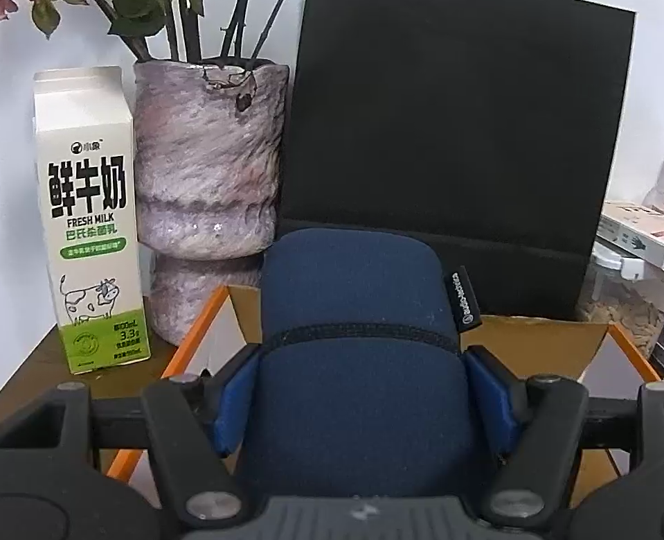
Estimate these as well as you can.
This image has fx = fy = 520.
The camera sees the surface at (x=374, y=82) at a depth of 13.8 inches.
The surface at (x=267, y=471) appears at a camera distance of 4.4 inches.
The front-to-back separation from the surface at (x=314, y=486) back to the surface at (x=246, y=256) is 11.7 inches.
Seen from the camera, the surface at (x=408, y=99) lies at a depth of 13.9 inches.
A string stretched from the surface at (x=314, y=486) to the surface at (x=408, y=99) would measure 12.0 inches.
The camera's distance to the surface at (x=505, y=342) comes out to 15.8 inches.
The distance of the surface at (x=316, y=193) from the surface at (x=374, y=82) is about 3.6 inches.
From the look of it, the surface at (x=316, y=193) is 15.1 inches from the camera.
